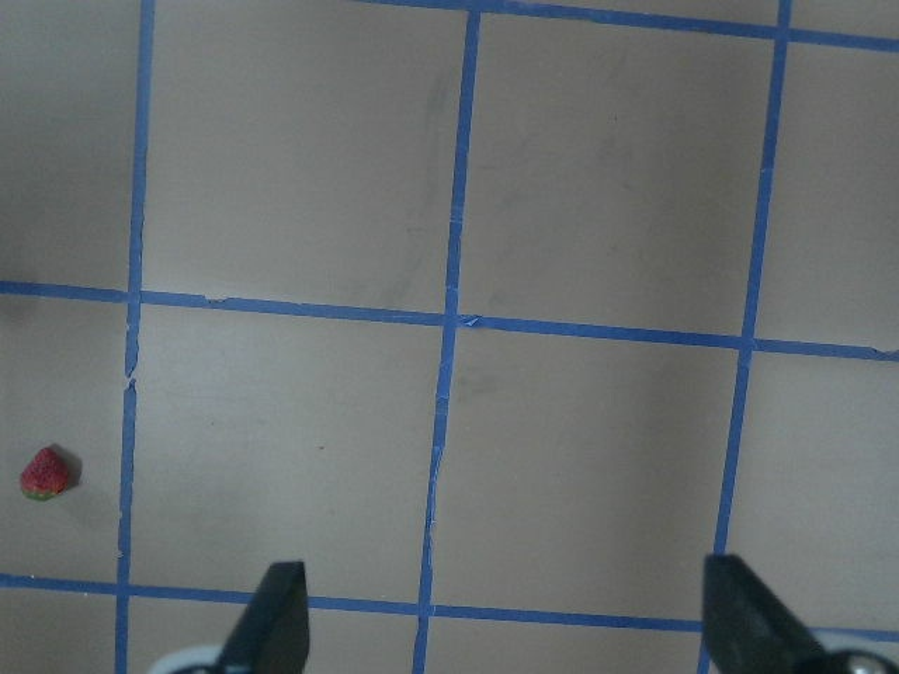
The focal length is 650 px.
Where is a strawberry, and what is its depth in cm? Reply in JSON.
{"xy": [45, 476], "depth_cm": 49.9}
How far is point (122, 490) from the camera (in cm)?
51.8
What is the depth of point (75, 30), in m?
0.480
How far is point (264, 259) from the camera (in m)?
0.502
